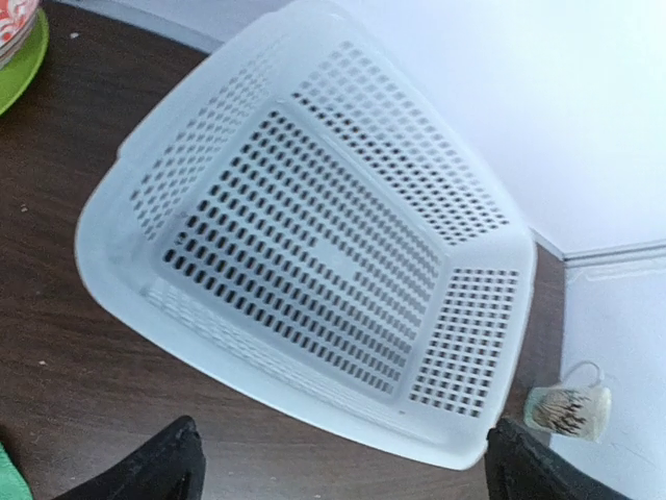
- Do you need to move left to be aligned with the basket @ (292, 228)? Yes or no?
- Yes
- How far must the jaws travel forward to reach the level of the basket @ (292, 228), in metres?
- Approximately 0.227 m
